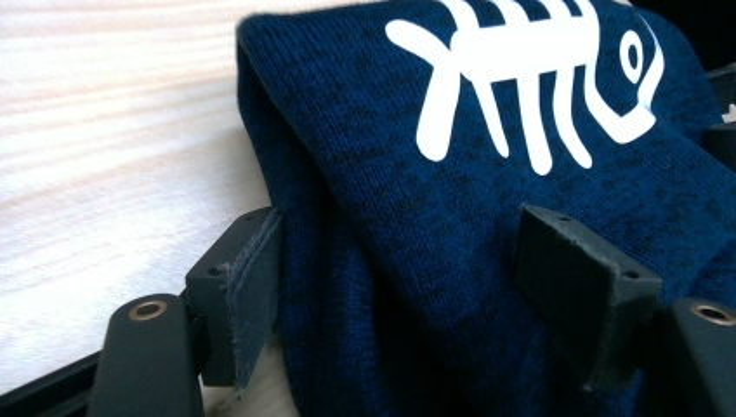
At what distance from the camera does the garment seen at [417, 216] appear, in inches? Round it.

Roughly 3 in from the viewpoint.

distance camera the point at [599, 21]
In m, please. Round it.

Approximately 0.13 m.

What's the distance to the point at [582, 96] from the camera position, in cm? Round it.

The point at [582, 96] sits about 12 cm away.

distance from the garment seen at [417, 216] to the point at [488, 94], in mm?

Just about 48 mm.

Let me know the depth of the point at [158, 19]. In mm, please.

It's 136 mm away.

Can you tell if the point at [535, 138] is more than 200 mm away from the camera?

No

